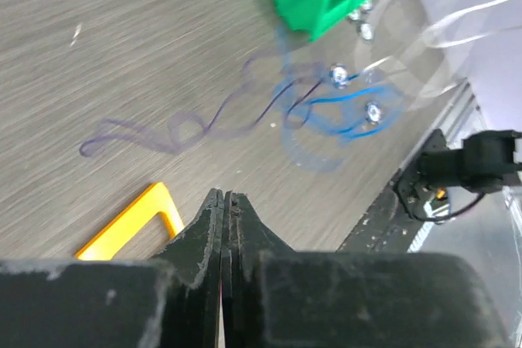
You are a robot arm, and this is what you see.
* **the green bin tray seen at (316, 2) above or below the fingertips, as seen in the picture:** Above.
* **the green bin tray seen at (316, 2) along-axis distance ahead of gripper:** 34 cm.
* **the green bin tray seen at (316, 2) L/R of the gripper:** Right.
